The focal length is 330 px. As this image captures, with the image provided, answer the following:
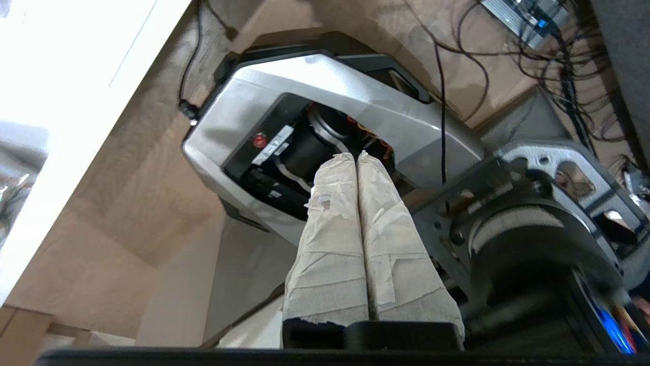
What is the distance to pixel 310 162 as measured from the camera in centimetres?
81.2

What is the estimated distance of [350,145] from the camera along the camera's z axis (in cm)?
77.4

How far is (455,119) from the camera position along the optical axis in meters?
0.791
